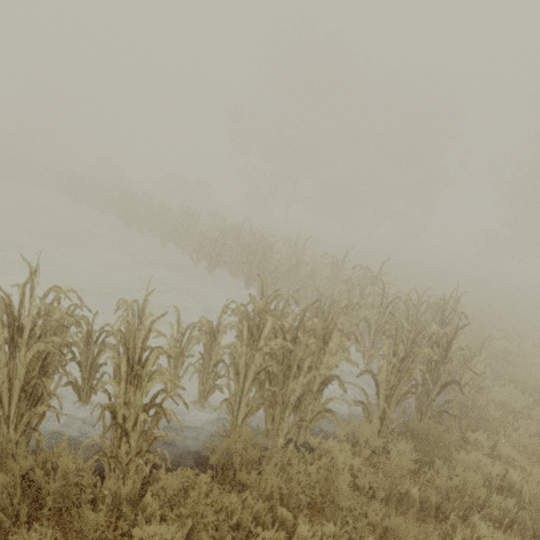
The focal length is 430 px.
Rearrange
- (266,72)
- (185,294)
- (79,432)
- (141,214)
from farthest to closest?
(266,72), (141,214), (185,294), (79,432)

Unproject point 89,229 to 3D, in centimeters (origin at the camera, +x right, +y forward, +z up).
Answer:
(-852, 1918, 190)

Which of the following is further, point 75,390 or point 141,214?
point 141,214

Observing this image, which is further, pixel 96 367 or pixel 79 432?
pixel 96 367

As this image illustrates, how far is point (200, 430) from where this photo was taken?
565 cm

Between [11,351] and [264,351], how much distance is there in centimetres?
290

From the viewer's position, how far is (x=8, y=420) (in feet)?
12.5

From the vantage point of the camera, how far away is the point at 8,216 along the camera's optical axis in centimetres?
1834

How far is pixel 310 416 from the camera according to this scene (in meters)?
5.83

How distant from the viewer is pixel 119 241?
1786 cm

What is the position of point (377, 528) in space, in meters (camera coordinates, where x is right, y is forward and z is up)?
(0.97, 4.05, -2.42)

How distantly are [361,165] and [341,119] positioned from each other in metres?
6.85

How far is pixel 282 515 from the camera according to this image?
412 centimetres

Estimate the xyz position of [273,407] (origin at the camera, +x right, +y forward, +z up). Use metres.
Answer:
(0.02, 5.77, -1.88)

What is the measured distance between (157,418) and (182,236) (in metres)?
13.8

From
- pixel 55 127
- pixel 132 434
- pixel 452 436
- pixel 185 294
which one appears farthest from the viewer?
pixel 55 127

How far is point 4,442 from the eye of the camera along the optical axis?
3.70m

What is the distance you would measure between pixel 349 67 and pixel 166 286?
3143cm

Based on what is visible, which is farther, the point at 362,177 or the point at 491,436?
the point at 362,177

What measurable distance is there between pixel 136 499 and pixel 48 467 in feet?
3.29

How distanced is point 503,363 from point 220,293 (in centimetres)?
763
